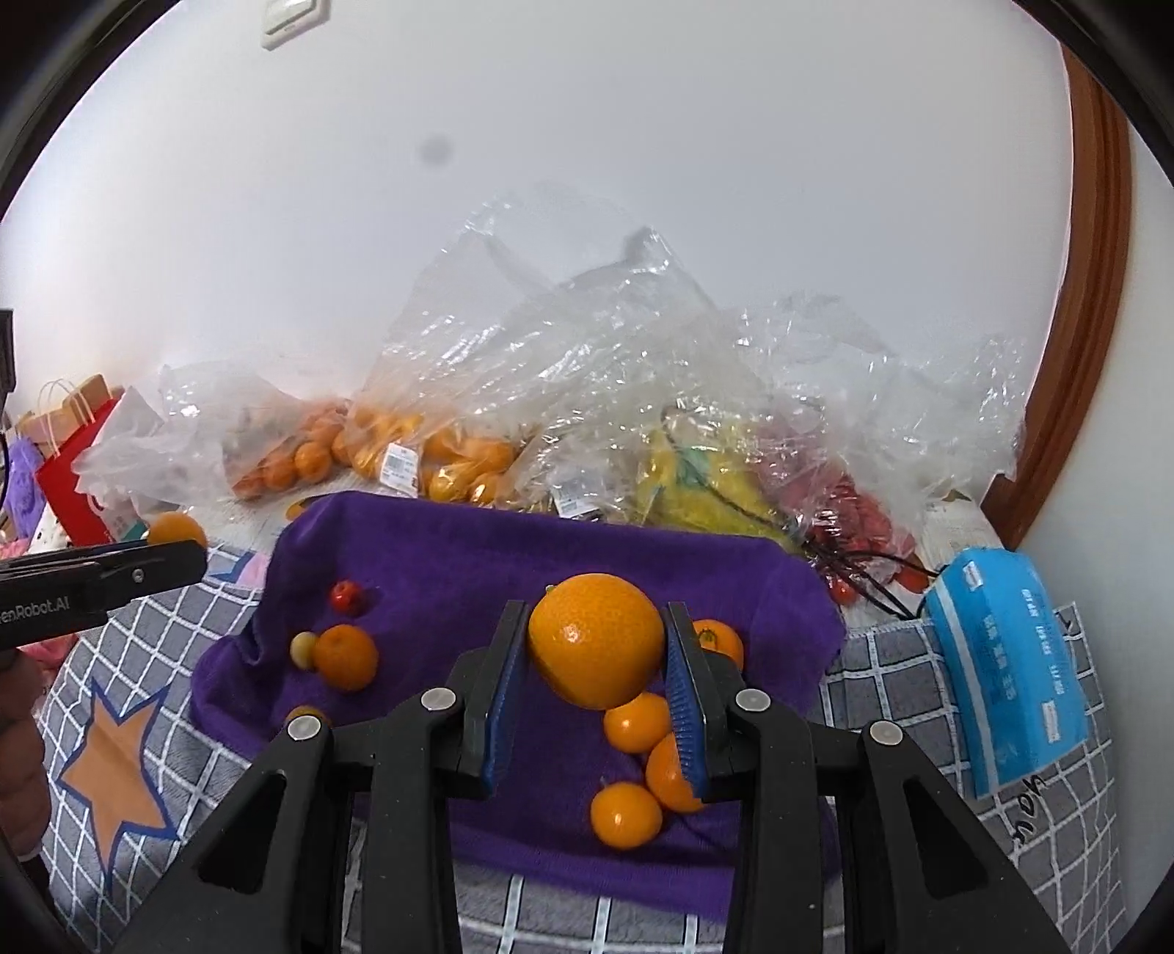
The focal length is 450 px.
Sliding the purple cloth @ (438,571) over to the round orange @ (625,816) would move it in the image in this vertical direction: down.
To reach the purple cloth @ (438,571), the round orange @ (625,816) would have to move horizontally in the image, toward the left.
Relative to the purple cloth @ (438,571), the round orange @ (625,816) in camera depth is closer.
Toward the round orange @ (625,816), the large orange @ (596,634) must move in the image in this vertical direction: down.
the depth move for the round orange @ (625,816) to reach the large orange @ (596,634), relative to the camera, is closer
